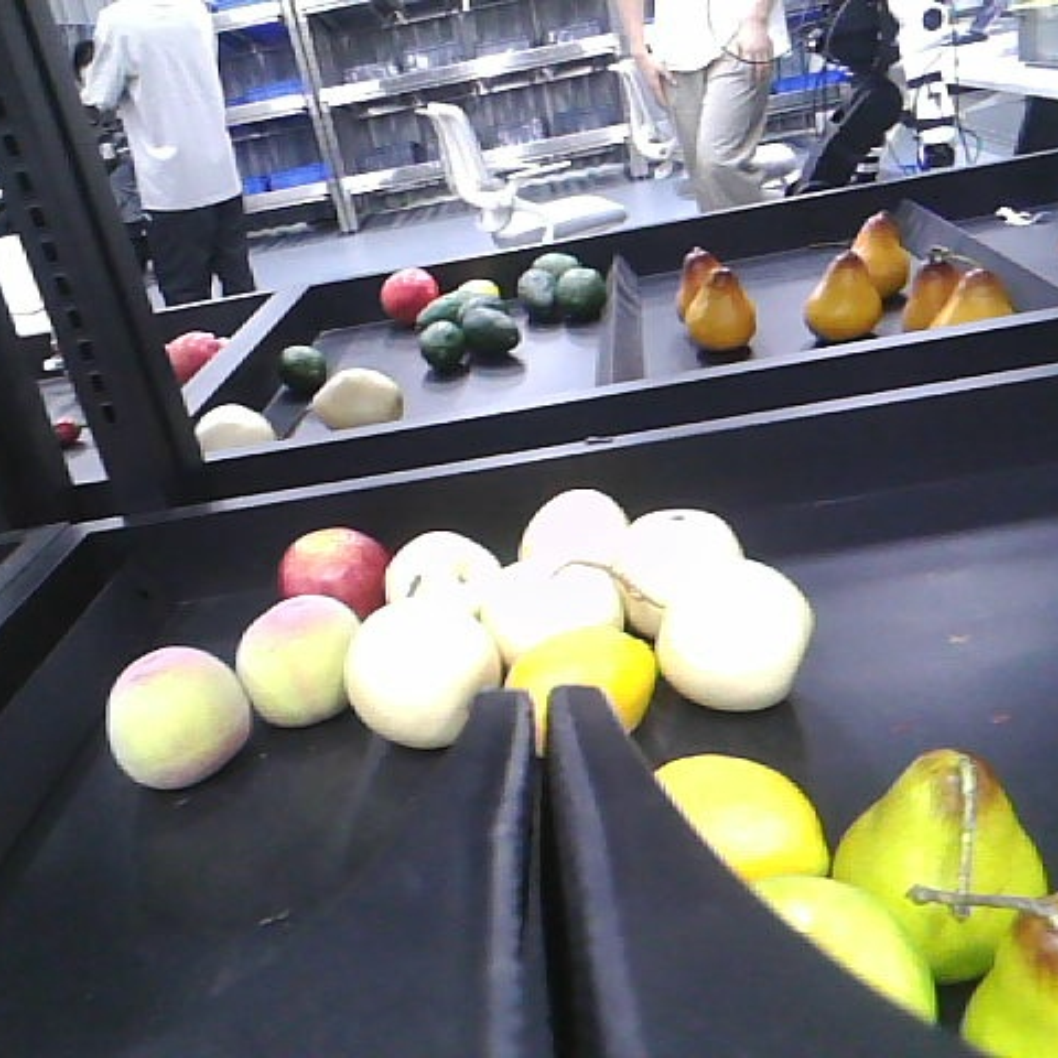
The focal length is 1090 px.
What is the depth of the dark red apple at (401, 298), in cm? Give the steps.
Actual size ≈ 8.0 cm
Opposite edges: (387, 315), (424, 271)
Size in pixels = √((424 - 387)² + (315 - 271)²) = 57 px
Depth = focal length · actual size / size in pixels = 1090 · 8.0 / 57 = 153.0 cm
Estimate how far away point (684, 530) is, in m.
0.657
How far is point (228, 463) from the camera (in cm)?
92.2
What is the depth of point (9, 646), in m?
0.714
